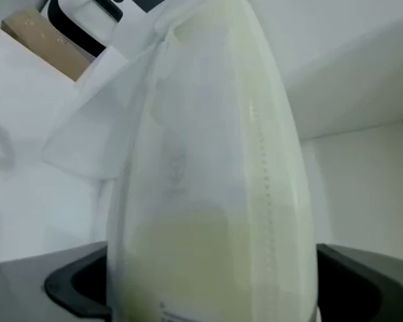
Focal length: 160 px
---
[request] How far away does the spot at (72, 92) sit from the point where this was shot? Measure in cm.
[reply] 42.8 cm
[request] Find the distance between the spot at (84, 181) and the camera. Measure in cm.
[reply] 48.0 cm
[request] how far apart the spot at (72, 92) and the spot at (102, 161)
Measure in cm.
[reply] 28.6 cm
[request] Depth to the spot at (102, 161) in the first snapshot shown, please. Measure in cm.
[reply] 36.3 cm
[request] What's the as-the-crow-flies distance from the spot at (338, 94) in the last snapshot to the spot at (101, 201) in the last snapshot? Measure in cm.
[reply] 62.7 cm
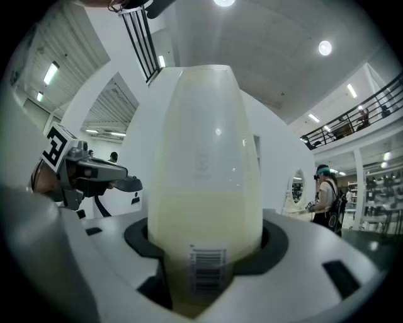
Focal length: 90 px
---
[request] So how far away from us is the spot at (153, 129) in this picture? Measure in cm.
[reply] 140.6 cm
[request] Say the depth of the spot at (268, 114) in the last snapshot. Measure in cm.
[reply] 156.6 cm
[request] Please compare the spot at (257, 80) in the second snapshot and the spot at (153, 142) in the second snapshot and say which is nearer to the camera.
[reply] the spot at (153, 142) in the second snapshot
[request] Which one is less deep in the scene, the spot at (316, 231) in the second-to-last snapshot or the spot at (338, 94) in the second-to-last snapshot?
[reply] the spot at (338, 94) in the second-to-last snapshot
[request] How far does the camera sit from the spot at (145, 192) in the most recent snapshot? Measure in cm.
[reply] 119.3 cm
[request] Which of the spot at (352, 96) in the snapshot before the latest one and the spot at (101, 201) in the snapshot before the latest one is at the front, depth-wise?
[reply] the spot at (352, 96) in the snapshot before the latest one
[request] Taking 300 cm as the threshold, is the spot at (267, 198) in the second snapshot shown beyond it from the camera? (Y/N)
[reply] N
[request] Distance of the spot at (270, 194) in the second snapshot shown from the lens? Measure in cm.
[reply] 122.9 cm
